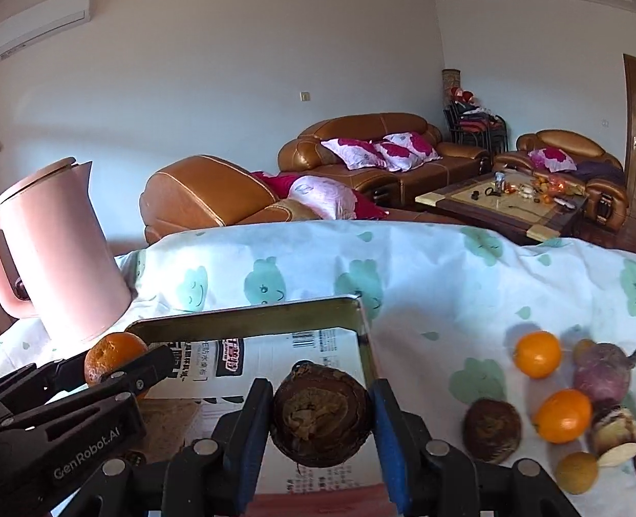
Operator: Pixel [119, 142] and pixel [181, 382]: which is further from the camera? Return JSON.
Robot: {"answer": "pixel [119, 142]"}
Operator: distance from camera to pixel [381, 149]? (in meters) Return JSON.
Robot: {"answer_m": 2.52}
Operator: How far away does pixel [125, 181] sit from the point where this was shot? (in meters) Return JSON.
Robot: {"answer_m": 1.93}
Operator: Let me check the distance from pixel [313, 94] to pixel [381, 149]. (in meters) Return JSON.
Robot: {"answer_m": 0.85}
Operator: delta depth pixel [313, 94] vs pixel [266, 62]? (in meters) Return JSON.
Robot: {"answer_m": 0.37}
